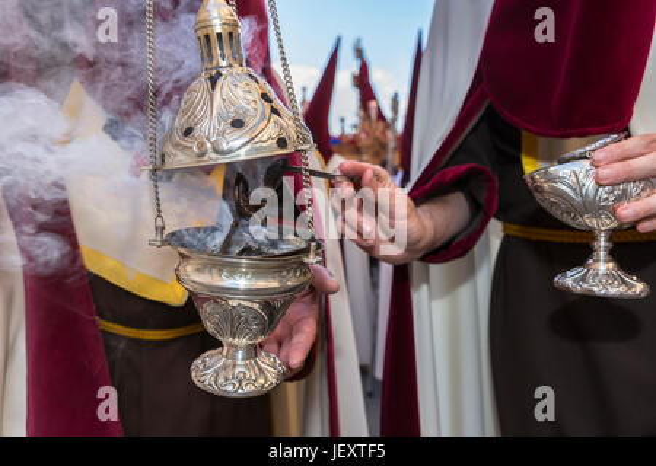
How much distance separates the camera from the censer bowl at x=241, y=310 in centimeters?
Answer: ~49.6 cm
